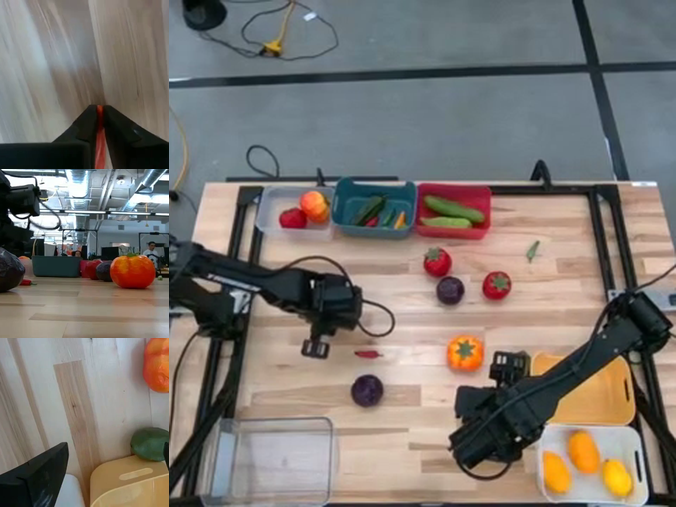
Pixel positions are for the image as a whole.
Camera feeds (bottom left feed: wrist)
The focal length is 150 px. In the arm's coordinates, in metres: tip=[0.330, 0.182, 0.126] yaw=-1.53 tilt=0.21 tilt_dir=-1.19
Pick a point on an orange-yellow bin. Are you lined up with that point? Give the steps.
Orange-yellow bin: pixel (135, 483)
Going straight down, the gripper lands at: (93, 411)
Error right in the image ≈ 0.041 m
Error up in the image ≈ -0.077 m
Image right, in the arm's axes = (cos(yaw), sin(yaw)) = (cos(-1.53), sin(-1.53)) = (0.041, -0.999)
Image up, in the arm's axes = (-sin(yaw), cos(yaw)) = (0.999, 0.041)
Move = error right * image right + error up * image up = 0.041 * (0.041, -0.999) + (-0.077) * (0.999, 0.041) = (-0.075, -0.044) m
Goal = tip + move = (0.330, 0.182) + (-0.075, -0.044) = (0.255, 0.138) m
Length of the move = sqrt((-0.075)^2 + (-0.044)^2) = 0.087 m
Lined up (within 0.02 m)? 0.087 >= 0.02, so no
